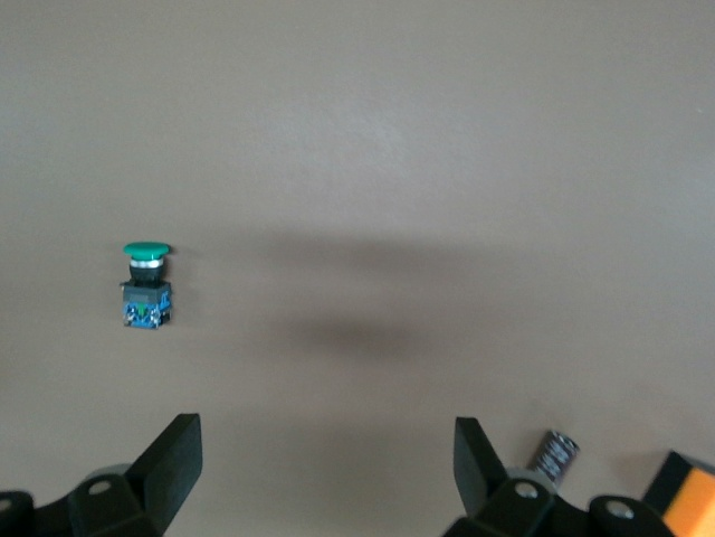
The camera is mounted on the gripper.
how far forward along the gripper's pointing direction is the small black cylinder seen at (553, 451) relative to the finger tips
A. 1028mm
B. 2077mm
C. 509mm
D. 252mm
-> D. 252mm
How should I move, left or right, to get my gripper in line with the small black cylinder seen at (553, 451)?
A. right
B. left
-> A. right
